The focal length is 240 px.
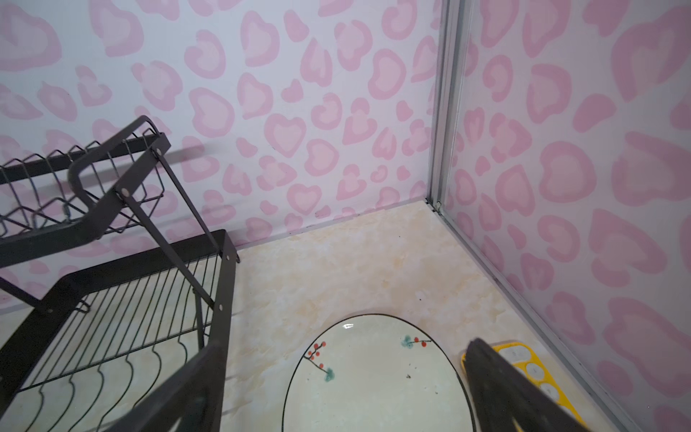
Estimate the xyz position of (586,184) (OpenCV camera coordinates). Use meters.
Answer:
(0.275, -0.035, 0.272)

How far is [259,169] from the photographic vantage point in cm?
46.1

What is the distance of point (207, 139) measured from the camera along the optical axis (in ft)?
1.361

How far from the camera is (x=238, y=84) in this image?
381 millimetres

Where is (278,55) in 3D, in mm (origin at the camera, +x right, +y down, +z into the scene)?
(-100, -235, 372)

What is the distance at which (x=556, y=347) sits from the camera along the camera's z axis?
336mm

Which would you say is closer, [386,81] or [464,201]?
[386,81]

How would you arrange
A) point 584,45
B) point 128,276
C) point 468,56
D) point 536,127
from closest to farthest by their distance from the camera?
point 584,45
point 536,127
point 468,56
point 128,276

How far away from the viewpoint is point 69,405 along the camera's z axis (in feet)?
1.023

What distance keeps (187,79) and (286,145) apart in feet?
0.560

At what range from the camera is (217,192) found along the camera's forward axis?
0.467 metres

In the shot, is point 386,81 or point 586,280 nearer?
point 586,280

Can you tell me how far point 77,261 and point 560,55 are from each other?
0.836m

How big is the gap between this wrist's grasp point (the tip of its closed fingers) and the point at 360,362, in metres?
0.252

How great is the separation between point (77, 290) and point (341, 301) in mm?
462

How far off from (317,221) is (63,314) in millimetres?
460

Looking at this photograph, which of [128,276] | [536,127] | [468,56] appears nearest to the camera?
[536,127]

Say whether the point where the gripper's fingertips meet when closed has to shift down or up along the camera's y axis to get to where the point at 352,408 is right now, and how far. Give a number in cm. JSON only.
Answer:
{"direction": "down", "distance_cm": 15.4}

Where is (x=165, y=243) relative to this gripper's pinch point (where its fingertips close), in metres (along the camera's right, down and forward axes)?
(-0.190, -0.025, 0.164)

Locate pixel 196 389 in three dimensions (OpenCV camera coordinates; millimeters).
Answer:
(-49, 53, 80)

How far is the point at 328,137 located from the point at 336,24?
0.529 ft

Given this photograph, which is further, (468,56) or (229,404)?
(468,56)

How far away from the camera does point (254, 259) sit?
47.4 centimetres

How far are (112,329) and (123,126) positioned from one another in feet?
0.996

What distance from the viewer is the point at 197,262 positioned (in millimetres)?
465

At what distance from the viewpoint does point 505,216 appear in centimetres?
39.6

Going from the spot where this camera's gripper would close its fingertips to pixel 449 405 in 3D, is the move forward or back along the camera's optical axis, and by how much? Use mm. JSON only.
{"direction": "forward", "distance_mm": 171}
